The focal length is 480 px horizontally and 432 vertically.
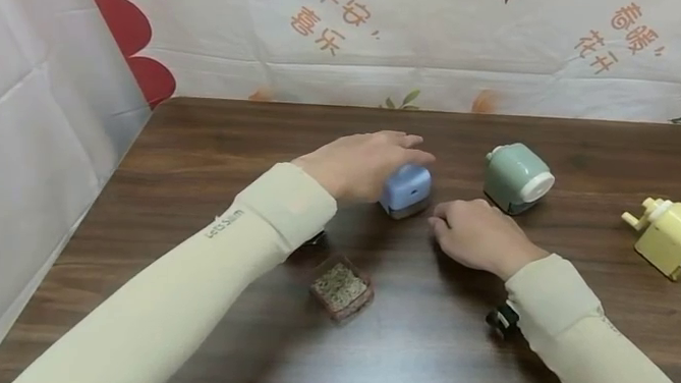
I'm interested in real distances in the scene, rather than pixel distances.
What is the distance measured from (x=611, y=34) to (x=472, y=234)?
36.2 centimetres

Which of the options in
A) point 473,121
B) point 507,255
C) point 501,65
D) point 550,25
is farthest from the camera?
point 473,121

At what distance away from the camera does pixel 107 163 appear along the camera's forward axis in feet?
2.268

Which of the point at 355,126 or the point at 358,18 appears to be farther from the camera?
the point at 355,126

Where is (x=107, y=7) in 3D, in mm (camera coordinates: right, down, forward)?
(-294, -260, 644)

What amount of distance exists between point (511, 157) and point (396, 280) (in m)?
0.207

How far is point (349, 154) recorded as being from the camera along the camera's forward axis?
18.29 inches

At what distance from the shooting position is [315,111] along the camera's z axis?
742 mm

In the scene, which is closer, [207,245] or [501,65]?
[207,245]

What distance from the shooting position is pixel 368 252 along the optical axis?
23.32 inches

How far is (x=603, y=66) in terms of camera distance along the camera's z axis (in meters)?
0.603

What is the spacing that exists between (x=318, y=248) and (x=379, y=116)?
0.242 m

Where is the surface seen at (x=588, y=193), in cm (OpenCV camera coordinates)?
(32.6, 0.7, 60.3)

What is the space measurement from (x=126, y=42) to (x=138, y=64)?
0.045m

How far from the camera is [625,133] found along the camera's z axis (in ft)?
2.187

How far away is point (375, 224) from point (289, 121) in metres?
0.240

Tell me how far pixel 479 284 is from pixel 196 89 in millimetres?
516

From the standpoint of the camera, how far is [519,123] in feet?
2.265

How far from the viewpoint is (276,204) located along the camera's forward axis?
0.409 meters

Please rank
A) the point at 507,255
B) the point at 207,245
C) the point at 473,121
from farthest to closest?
the point at 473,121
the point at 507,255
the point at 207,245

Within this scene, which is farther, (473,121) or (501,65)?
(473,121)

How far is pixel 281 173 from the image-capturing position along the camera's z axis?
1.396ft

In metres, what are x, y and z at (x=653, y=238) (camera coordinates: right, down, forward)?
(0.349, 0.062, 0.507)
